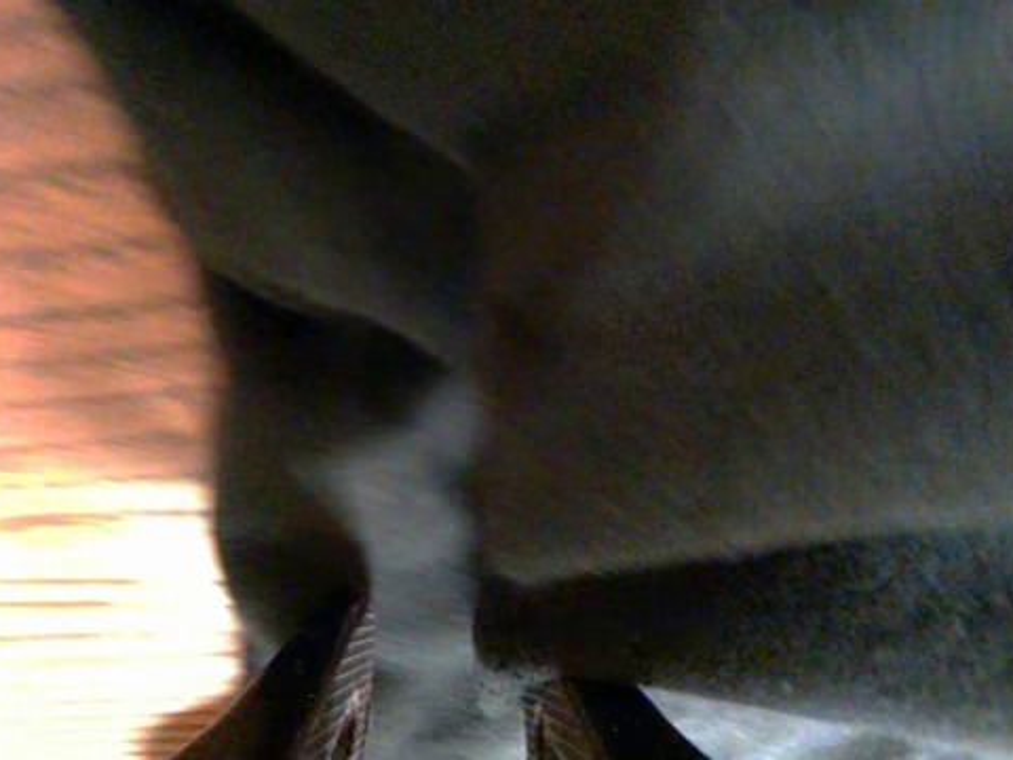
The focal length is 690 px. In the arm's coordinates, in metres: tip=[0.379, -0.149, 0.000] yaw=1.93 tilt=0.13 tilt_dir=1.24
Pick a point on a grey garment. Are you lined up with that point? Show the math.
Grey garment: at (737, 233)
Where the gripper would land: (446, 623)
Error right in the image ≈ 0.029 m
Error up in the image ≈ 0.055 m
Image right, in the arm's axes = (cos(yaw), sin(yaw)) = (cos(1.93), sin(1.93)) = (-0.352, 0.936)
Image up, in the arm's axes = (-sin(yaw), cos(yaw)) = (-0.936, -0.352)
Move = error right × image right + error up × image up = 0.029 × (-0.352, 0.936) + 0.055 × (-0.936, -0.352) = (-0.062, 0.008) m
Goal = tip + move = (0.379, -0.149) + (-0.062, 0.008) = (0.317, -0.141) m
Distance to move = √((-0.062)² + 0.008²) = 0.063 m
Lined up (within 0.02 m)? 0.063 ≥ 0.02, so no
